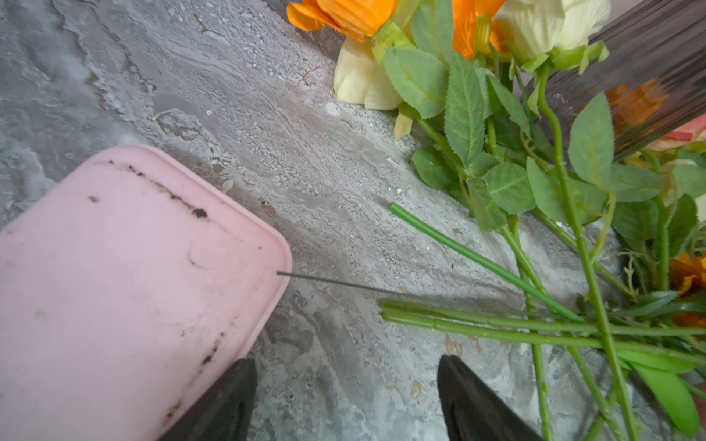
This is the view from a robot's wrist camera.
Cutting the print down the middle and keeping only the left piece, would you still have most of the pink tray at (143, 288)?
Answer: Yes
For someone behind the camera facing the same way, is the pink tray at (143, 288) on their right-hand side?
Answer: No
